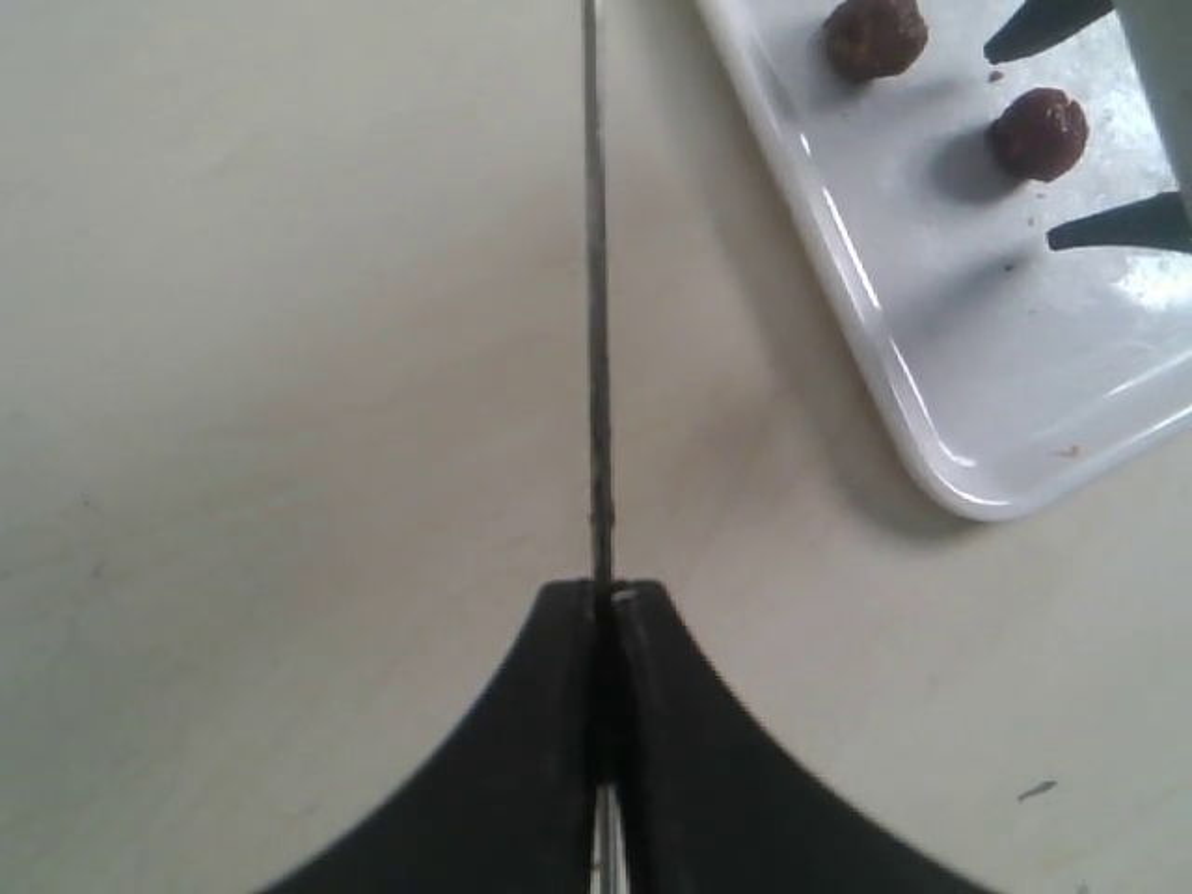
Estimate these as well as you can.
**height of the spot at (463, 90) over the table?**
0.000 m

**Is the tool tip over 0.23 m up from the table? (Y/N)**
N

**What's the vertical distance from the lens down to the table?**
0.240 m

